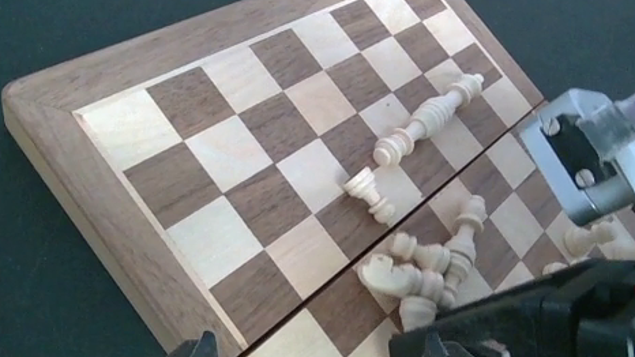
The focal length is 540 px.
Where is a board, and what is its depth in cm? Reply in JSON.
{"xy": [198, 146], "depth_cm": 23.8}
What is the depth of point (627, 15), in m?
0.526
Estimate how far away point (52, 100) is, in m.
0.219
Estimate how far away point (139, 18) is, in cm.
28.1
